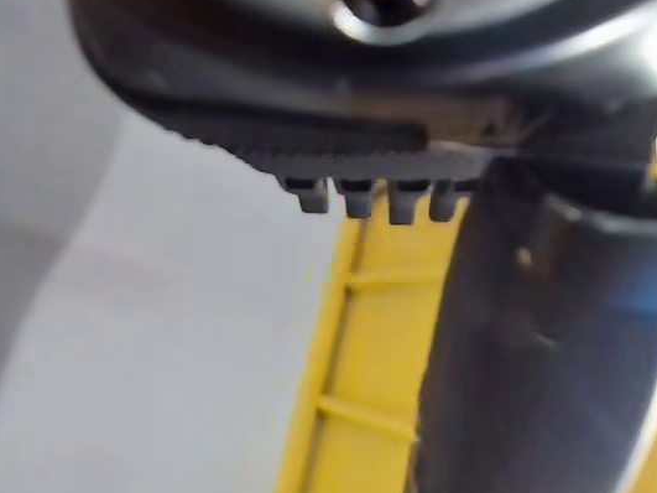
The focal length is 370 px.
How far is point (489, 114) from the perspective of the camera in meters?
0.047

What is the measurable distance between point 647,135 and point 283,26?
0.156ft

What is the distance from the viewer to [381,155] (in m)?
0.058

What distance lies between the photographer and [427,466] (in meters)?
0.060

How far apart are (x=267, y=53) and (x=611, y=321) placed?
0.052 m

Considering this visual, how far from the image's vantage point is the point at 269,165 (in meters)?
0.068

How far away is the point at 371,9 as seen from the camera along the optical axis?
0.142ft

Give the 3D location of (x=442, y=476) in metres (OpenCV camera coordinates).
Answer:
(0.019, 0.038, 0.057)

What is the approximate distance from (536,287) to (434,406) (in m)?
0.027

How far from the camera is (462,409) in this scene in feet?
0.171

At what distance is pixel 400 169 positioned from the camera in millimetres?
68

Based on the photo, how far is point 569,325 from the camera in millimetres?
43

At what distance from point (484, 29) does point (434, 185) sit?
0.073m

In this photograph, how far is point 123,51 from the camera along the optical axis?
4.8cm

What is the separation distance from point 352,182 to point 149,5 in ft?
0.212

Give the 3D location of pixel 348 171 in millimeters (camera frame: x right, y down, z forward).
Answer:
(4, -14, 71)

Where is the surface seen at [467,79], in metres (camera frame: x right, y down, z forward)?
(0.016, -0.020, 0.044)
